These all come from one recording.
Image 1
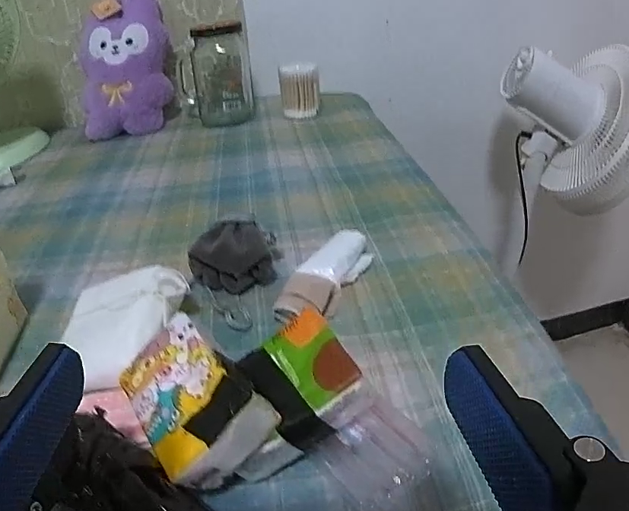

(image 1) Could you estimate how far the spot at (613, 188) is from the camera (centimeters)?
about 57.1 cm
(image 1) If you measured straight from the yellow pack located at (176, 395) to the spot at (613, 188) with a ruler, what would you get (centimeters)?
about 63.8 cm
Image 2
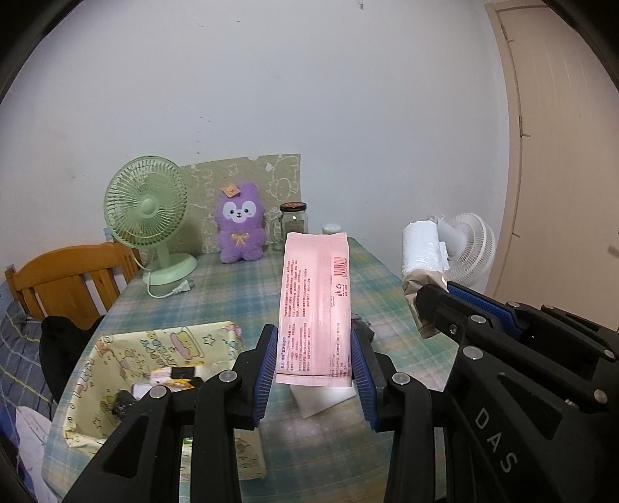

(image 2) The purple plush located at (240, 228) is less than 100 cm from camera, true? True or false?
true
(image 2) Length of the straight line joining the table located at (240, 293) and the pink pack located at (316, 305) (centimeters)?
about 39.9 cm
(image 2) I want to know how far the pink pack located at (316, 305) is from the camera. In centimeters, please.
about 12.5 cm
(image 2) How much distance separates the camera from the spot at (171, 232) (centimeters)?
about 49.7 cm
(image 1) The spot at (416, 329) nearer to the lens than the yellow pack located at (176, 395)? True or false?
false
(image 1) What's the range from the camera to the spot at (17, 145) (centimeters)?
about 58.5 cm
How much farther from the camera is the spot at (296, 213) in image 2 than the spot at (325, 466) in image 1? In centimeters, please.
40.9 cm
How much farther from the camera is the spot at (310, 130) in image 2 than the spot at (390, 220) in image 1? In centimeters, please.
23.5 cm
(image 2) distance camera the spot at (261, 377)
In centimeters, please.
about 8.1 cm
